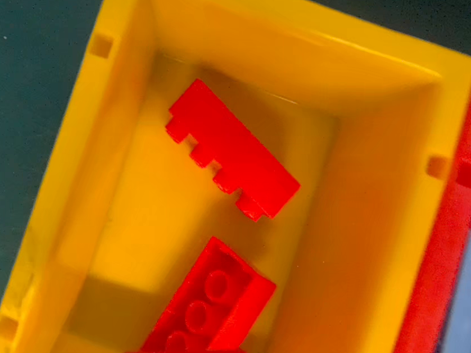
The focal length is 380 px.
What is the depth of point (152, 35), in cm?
16.9
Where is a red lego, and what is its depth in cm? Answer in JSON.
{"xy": [250, 170], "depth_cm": 17.2}
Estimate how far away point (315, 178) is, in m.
0.197
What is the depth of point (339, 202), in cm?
16.8
